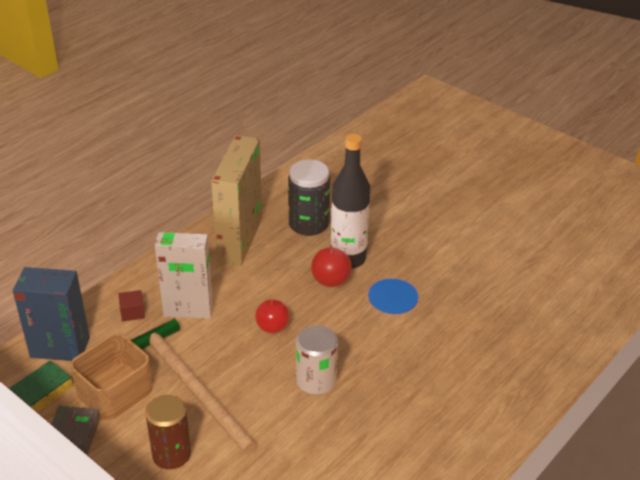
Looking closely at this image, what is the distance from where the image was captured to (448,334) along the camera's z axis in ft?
6.095

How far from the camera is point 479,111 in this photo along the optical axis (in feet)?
8.111

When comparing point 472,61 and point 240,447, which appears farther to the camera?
point 472,61

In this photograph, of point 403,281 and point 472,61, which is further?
point 472,61

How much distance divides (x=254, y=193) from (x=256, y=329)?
0.311m

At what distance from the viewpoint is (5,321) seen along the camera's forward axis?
2795mm

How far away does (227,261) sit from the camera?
6.558ft

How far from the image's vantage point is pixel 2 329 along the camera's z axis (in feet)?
9.087

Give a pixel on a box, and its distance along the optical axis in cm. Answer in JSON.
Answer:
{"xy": [237, 200], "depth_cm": 188.8}

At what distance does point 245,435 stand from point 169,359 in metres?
0.230

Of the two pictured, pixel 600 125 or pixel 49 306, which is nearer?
pixel 49 306

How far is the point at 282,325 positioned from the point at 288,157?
5.535 ft

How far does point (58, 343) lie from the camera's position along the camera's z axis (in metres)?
1.760

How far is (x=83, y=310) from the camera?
1781 mm

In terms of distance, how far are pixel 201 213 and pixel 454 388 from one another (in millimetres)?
1617

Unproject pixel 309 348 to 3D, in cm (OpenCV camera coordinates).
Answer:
(-1.8, 18.9, 167.3)

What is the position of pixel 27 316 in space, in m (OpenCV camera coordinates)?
(-0.525, 0.137, 1.722)

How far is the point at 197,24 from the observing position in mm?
4209
